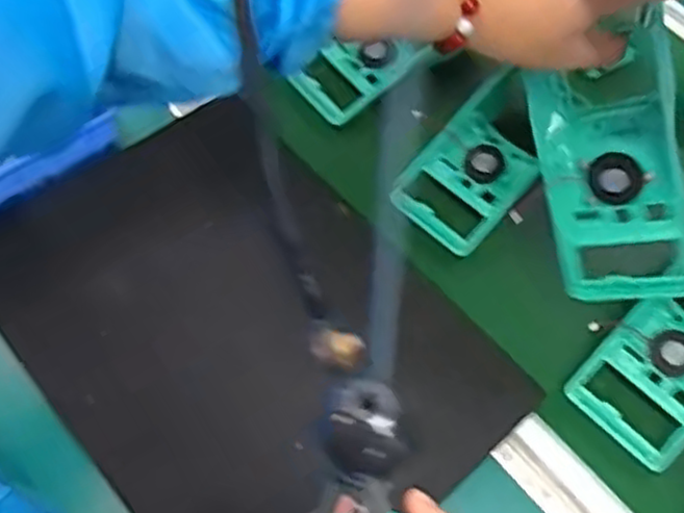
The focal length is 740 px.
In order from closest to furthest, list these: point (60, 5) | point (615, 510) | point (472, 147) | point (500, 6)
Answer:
1. point (60, 5)
2. point (500, 6)
3. point (615, 510)
4. point (472, 147)

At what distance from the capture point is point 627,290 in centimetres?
48.5

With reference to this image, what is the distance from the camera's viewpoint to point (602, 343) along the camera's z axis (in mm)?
534

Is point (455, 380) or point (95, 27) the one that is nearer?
point (95, 27)

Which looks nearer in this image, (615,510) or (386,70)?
(615,510)

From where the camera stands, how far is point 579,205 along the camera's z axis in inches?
19.13

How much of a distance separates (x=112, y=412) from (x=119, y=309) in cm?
6.9

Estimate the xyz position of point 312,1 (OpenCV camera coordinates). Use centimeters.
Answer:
(-1.4, -12.0, 34.3)

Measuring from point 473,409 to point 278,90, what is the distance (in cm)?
30.2

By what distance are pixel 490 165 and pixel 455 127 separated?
0.043 metres

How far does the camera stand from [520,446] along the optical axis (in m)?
0.521

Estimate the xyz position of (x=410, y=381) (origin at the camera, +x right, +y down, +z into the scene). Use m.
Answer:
(0.045, 0.082, 0.494)

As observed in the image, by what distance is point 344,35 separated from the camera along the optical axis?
38.6cm

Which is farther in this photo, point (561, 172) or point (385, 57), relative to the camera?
point (385, 57)

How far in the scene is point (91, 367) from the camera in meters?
0.494

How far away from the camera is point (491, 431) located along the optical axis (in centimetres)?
48.8

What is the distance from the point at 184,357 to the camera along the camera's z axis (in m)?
0.510

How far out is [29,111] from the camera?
0.316 metres

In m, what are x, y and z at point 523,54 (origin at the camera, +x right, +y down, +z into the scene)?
(0.100, -0.111, 0.404)

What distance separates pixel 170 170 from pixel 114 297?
4.39 inches

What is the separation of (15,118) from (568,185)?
33.6cm

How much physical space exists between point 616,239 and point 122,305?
0.332 meters

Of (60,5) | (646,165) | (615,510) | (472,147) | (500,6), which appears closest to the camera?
(60,5)
